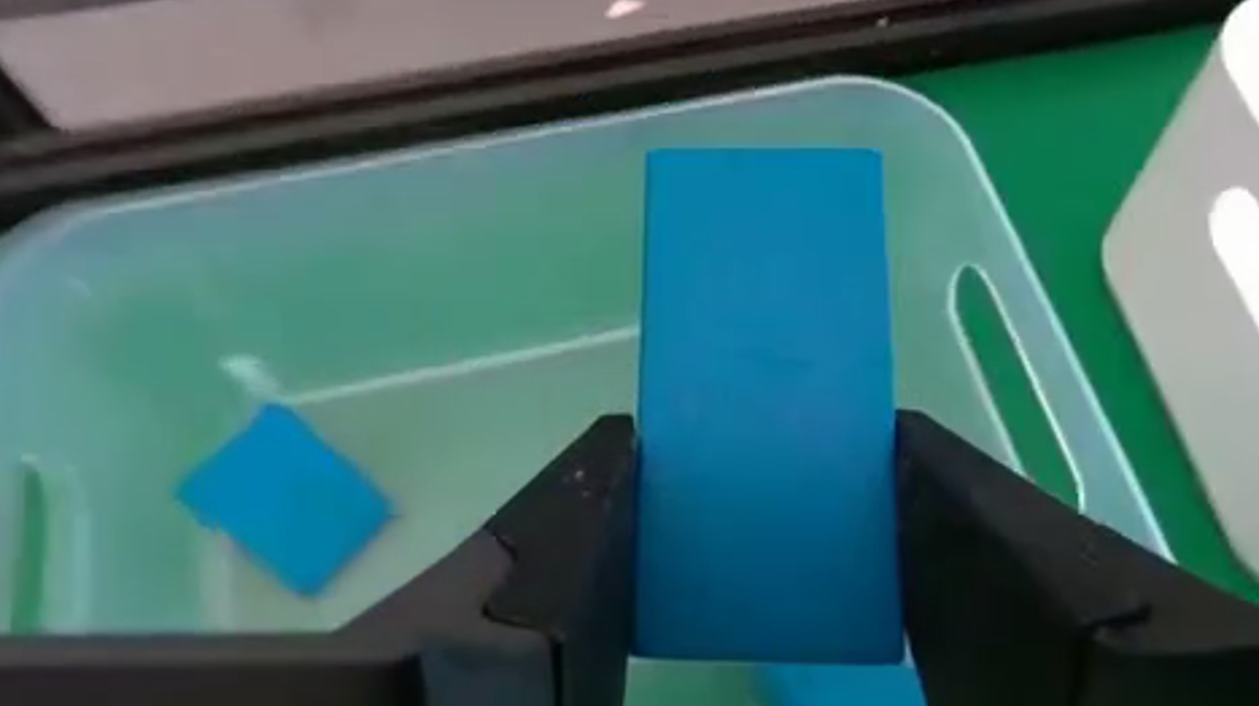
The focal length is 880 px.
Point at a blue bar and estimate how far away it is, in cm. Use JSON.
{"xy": [766, 365], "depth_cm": 9.6}
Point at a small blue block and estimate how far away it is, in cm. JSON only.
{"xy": [284, 494], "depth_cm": 20.3}
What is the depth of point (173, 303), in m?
0.191
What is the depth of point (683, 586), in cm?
8.9
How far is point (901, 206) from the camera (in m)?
0.197
